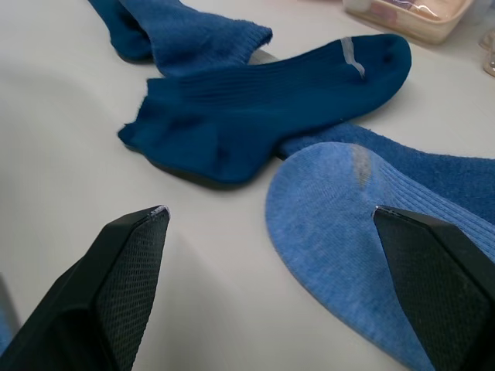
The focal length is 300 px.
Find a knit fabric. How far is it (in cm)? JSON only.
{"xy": [193, 40], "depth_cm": 20.2}
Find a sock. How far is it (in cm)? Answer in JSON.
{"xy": [213, 125], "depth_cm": 16.6}
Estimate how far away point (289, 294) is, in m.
0.114
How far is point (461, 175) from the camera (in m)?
0.154
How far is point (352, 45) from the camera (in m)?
0.235
